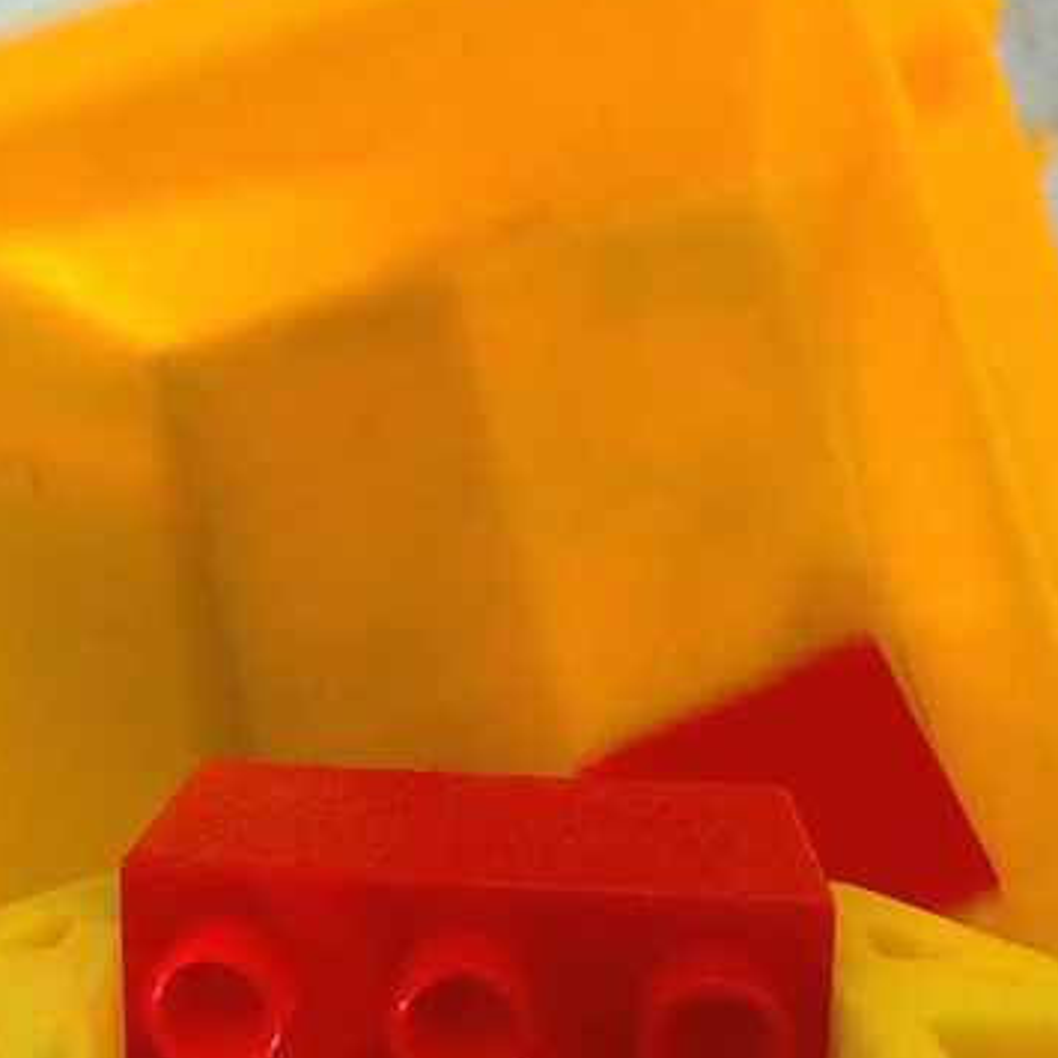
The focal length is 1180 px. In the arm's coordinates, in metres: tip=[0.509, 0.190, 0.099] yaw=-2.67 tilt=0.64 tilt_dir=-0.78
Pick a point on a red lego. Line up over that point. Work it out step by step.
Red lego: at (412, 984)
Where the gripper would land: (468, 948)
Offset right in the picture: about 0.002 m
Offset up in the picture: about 0.002 m
Picture right, in the arm's axes = (cos(yaw), sin(yaw)) = (cos(-2.67), sin(-2.67)) = (-0.891, -0.454)
Picture up, in the arm's axes = (-sin(yaw), cos(yaw)) = (0.454, -0.891)
Move = offset right * picture right + offset up * picture up = 0.002 * (-0.891, -0.454) + 0.002 * (0.454, -0.891) = (-0.001, -0.003) m
Target = tip + move = (0.509, 0.190) + (-0.001, -0.003) = (0.508, 0.187) m
Length of the move = sqrt((-0.001)^2 + (-0.003)^2) = 0.003 m
Lined up before moving (within 0.02 m)? 0.003 < 0.02, so yes
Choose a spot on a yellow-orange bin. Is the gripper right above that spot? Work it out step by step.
Yellow-orange bin: at (499, 314)
Where the gripper would land: (468, 948)
Offset right in the picture: about -0.014 m (as if seen from straight overhead; perspective puts the point's pixel right of the landing spot)
Offset up in the picture: about 0.078 m
Picture right, in the arm's axes = (cos(yaw), sin(yaw)) = (cos(-2.67), sin(-2.67)) = (-0.891, -0.454)
Picture up, in the arm's axes = (-sin(yaw), cos(yaw)) = (0.454, -0.891)
Move = offset right * picture right + offset up * picture up = -0.014 * (-0.891, -0.454) + 0.078 * (0.454, -0.891) = (0.048, -0.063) m
Target = tip + move = (0.509, 0.190) + (0.048, -0.063) = (0.557, 0.127) m
Length of the move = sqrt(0.048^2 + (-0.063)^2) = 0.079 m
Lined up (within 0.02 m)? 0.079 >= 0.02, so no
